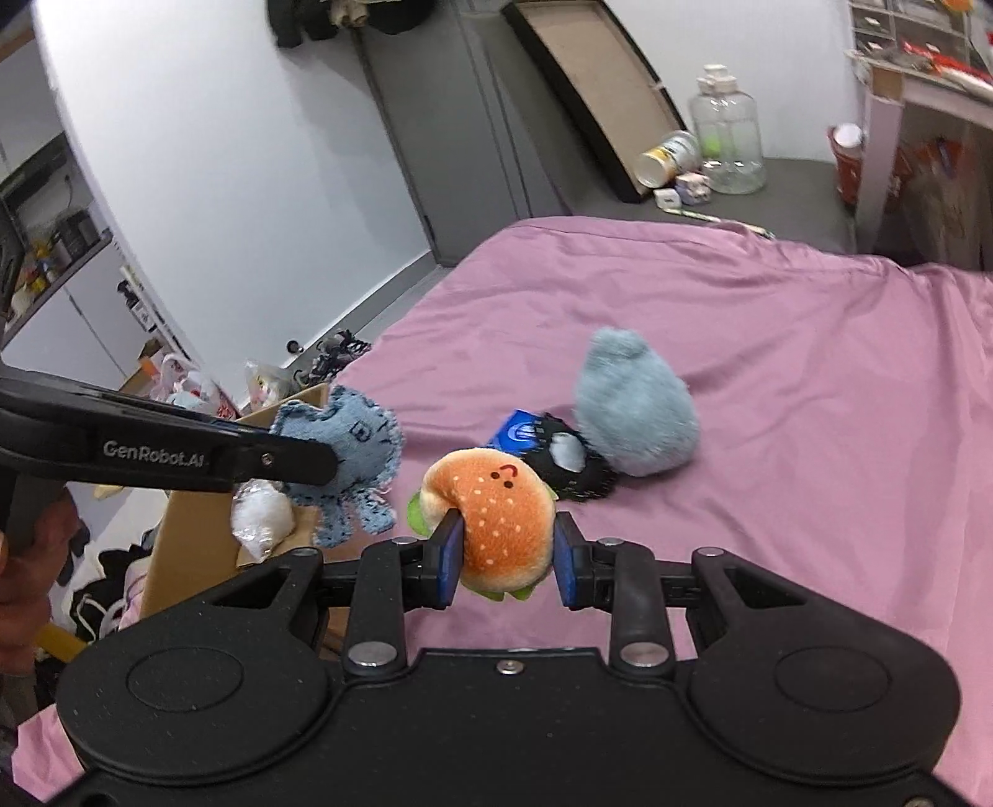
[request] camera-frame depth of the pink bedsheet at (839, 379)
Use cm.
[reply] approximately 30 cm
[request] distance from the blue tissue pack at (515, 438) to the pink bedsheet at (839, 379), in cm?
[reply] approximately 27 cm
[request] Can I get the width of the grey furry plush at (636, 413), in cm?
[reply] approximately 9 cm
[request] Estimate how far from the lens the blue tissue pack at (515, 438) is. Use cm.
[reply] approximately 34 cm
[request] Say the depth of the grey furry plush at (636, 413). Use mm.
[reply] approximately 273 mm
